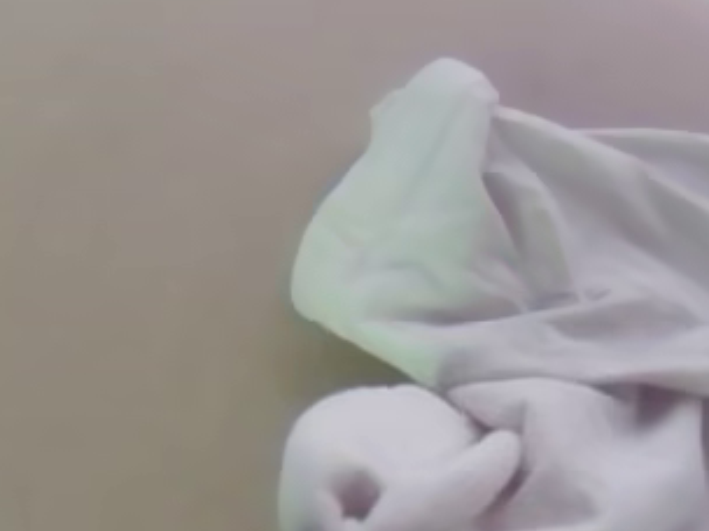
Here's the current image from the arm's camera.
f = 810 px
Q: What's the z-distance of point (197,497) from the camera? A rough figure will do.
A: 0.21 m
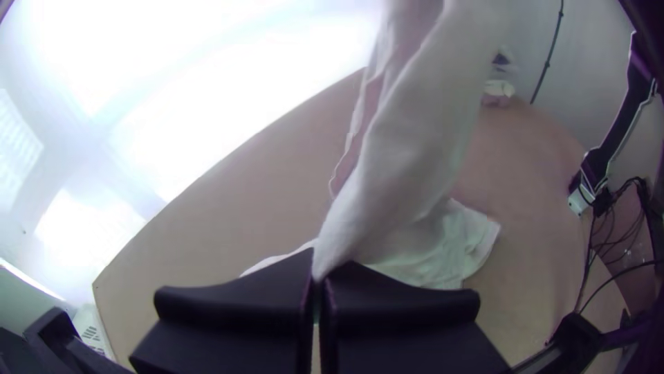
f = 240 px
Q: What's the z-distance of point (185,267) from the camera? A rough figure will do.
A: 0.36 m
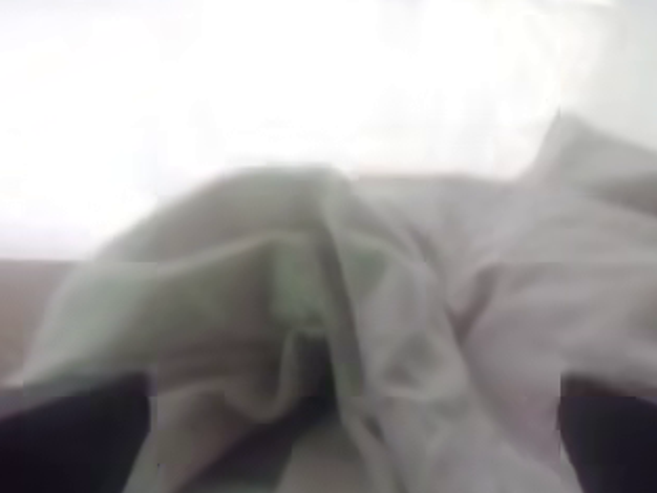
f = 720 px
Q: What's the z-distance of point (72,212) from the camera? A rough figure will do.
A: 0.62 m
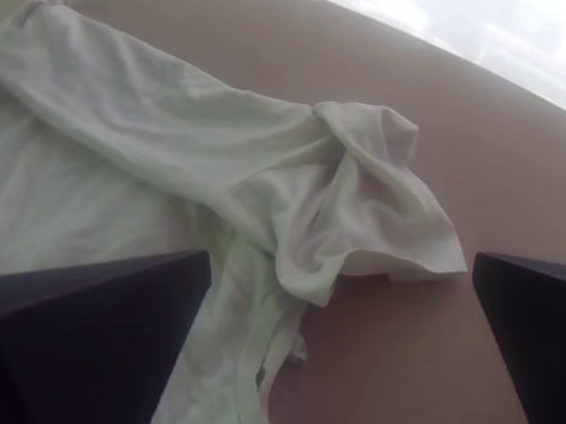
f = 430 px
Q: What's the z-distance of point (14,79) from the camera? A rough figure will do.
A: 0.40 m
